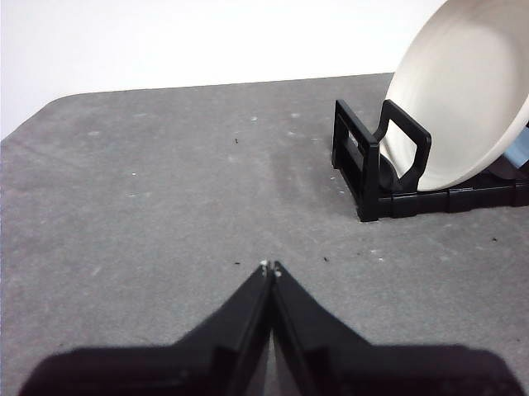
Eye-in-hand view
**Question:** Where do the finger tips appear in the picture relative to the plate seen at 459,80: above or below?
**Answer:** below

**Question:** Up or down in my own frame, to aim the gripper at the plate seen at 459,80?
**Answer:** up

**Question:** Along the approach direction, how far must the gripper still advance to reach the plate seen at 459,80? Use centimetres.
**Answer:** ~27.2 cm

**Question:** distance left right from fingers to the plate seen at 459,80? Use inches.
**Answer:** right 7.3 in

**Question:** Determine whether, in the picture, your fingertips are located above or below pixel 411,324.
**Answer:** above

